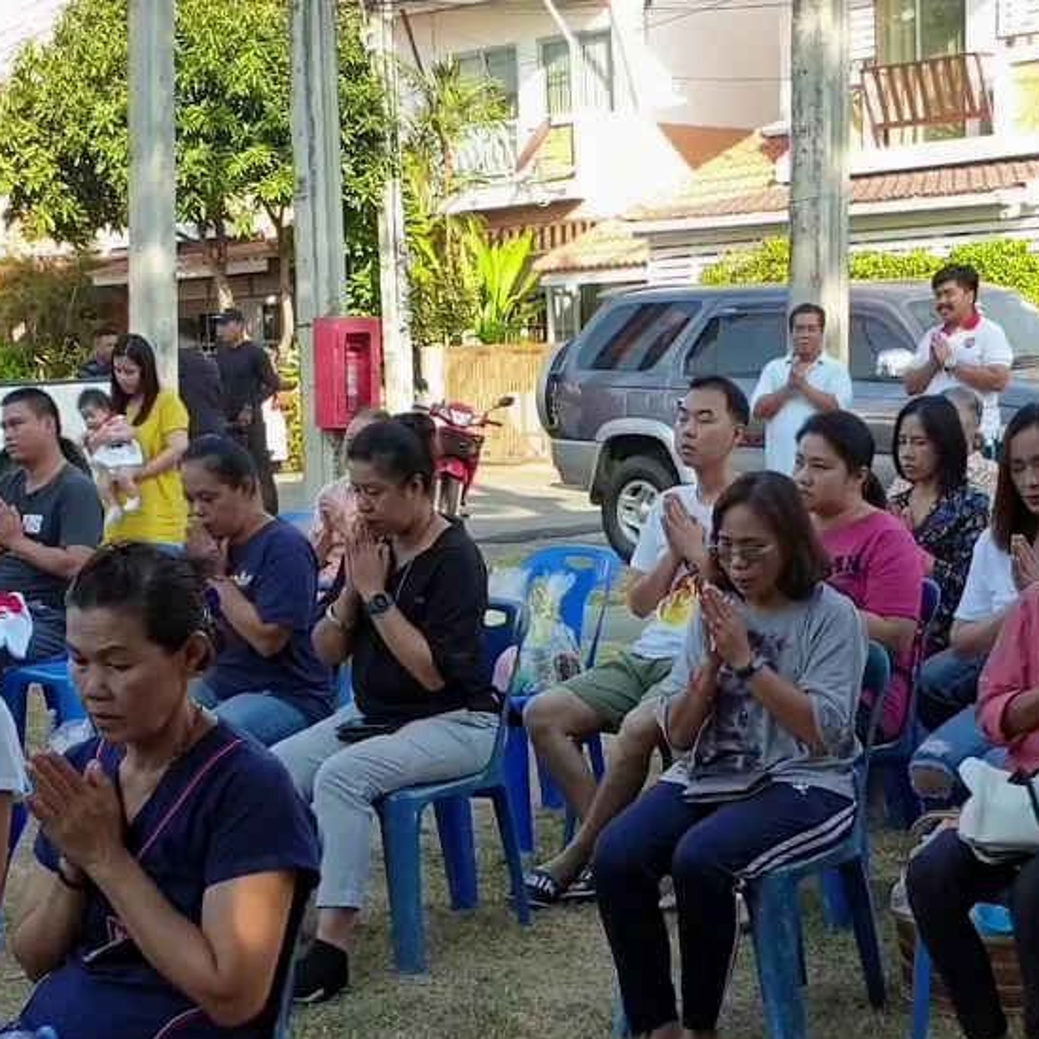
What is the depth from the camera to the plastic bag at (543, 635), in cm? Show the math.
Edges: (560, 575), (538, 692)
Actual span across the line of sight ≈ 38.5 cm
Span in the image = √((560 − 538)² + (692 − 575)²) = 119 px
Focal length ≈ 2130 px
Distance from the camera = focal length × actual span / span in the image = 2130 × 38.5 / 119 = 689.1 cm
